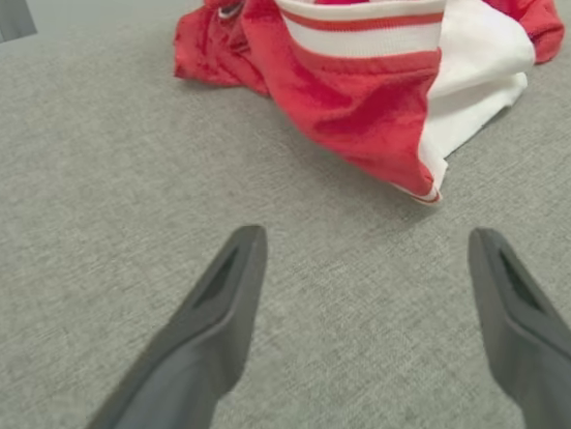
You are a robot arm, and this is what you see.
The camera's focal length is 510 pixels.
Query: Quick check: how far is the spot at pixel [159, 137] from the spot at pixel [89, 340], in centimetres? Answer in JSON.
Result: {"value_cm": 10.3}
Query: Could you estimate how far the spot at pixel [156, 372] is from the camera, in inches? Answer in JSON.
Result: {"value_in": 2.9}
